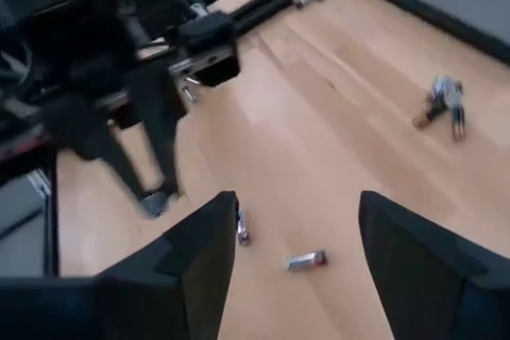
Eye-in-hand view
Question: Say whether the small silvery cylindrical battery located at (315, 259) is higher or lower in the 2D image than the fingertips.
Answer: lower

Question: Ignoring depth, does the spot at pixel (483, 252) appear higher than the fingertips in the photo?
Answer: no

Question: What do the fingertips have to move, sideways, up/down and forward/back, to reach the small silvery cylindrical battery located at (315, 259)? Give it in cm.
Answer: right 4.3, down 21.4 and forward 24.1

